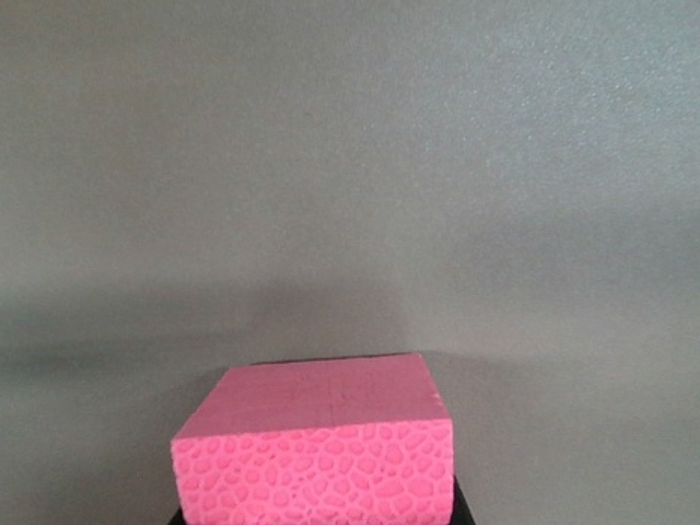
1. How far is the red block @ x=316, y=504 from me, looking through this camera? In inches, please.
Roughly 4.8 inches.
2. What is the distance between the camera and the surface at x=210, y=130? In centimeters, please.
Depth: 17.7 centimeters.
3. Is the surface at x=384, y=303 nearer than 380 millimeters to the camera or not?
Yes
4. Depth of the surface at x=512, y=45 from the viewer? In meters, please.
About 0.173 meters from the camera.
